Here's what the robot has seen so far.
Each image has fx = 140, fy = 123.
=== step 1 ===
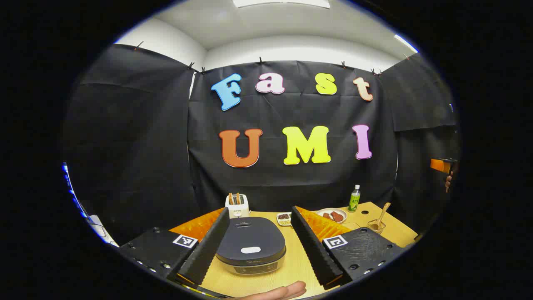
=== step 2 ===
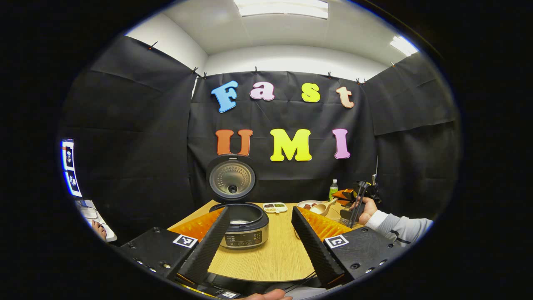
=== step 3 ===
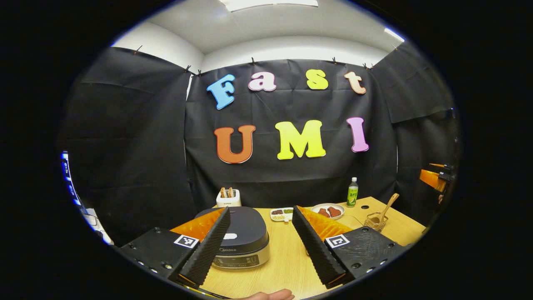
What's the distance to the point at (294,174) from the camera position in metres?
0.886 m
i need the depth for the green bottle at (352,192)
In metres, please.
0.608 m
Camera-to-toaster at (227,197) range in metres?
0.611 m
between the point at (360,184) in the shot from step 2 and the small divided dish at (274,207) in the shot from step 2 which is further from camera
The small divided dish at (274,207) in the shot from step 2
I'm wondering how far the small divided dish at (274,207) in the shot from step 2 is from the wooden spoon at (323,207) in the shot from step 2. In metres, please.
0.399 m
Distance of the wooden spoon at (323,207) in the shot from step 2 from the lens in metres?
0.484 m
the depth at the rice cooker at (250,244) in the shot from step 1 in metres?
0.274 m
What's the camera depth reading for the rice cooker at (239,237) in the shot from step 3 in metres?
0.239 m
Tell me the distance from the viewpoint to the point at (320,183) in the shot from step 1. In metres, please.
0.870 m
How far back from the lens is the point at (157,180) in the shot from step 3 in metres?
0.653 m
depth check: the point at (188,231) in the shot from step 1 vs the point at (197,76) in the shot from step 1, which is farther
The point at (197,76) in the shot from step 1
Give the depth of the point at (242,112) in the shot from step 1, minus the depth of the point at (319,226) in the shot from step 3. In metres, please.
0.832 m
